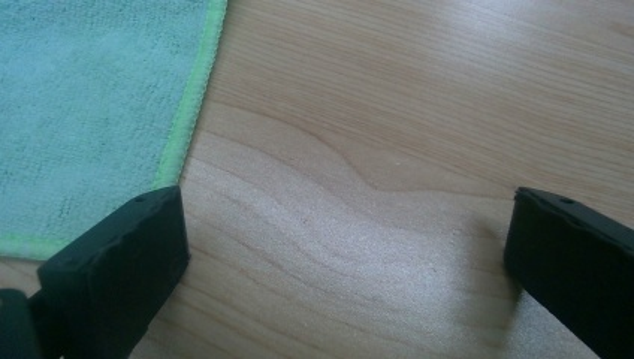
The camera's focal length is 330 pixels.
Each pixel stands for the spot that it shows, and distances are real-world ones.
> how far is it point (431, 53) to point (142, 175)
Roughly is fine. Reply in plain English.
Straight-line distance, point (431, 53) to point (142, 175): 5 inches.
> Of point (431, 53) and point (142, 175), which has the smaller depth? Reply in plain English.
Comparing point (431, 53) with point (142, 175), the nearer to the camera is point (142, 175).
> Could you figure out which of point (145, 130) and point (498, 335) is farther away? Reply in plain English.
When point (145, 130) and point (498, 335) are compared by camera distance, the farther is point (145, 130).
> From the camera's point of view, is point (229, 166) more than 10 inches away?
no
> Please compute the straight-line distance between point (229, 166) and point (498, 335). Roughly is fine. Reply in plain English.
Measured point to point, point (229, 166) and point (498, 335) are 4 inches apart.
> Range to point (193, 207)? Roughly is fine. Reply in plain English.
The distance from the camera to point (193, 207) is 4 inches.
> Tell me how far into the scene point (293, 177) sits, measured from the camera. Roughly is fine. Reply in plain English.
In this image, the depth of point (293, 177) is roughly 4 inches.
